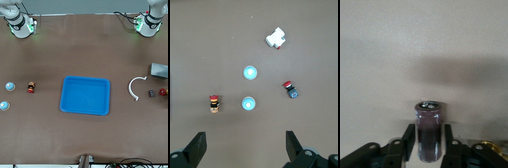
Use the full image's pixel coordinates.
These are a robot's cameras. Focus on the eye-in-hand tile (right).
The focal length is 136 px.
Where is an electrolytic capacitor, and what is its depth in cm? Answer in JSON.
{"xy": [428, 131], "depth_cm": 14.1}
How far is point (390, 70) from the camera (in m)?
0.16
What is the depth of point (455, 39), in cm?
14.6
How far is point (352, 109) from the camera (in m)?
0.17
